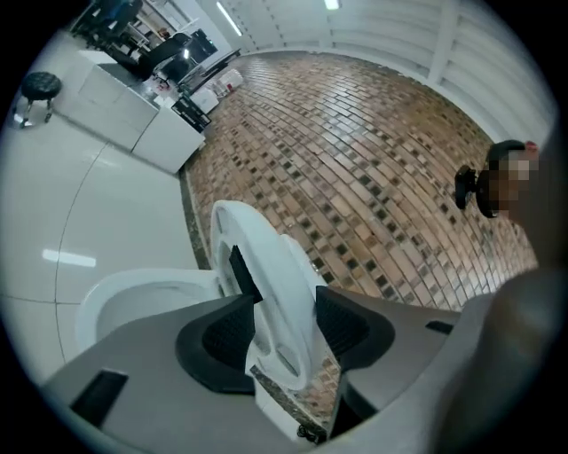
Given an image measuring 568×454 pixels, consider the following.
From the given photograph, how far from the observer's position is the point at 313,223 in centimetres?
63.6

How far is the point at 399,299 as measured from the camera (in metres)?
0.43

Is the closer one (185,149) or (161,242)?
(161,242)

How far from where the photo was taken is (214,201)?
0.91m

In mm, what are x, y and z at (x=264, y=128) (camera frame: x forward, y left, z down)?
(912, 160, -739)

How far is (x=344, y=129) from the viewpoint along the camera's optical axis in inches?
26.96

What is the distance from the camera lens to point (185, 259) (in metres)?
0.78

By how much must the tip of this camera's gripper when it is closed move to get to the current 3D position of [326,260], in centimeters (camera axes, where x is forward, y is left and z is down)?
(47.2, -17.6, 11.7)

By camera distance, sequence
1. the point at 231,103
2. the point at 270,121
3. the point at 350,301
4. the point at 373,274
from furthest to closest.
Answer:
the point at 231,103 → the point at 270,121 → the point at 373,274 → the point at 350,301

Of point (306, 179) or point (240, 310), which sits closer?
point (240, 310)

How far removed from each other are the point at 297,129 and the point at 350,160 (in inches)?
17.15

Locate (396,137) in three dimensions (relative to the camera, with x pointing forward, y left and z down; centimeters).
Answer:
(56.5, -64.1, -49.3)

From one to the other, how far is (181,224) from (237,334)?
1.16 metres

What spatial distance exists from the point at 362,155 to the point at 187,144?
143.6 cm

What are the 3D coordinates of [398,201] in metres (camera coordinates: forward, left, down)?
(0.517, -0.527, -0.099)

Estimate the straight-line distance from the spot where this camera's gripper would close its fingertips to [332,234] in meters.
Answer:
0.53

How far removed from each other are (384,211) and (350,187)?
200 millimetres

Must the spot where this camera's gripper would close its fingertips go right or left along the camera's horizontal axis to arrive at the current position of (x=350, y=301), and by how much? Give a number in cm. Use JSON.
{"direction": "right", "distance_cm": 2.7}

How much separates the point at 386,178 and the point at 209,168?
50.62 inches

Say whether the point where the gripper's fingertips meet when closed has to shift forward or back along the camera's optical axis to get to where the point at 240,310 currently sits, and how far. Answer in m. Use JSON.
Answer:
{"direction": "back", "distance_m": 0.041}

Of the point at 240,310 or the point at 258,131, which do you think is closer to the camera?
the point at 240,310

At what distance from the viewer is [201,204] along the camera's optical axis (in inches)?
37.62

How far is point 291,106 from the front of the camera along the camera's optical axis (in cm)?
88.0

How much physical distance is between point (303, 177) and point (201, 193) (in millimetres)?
848

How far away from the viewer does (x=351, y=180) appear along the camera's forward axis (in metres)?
0.61

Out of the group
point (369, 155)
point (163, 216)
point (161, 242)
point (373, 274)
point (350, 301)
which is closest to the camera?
point (350, 301)

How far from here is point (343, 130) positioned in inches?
26.96
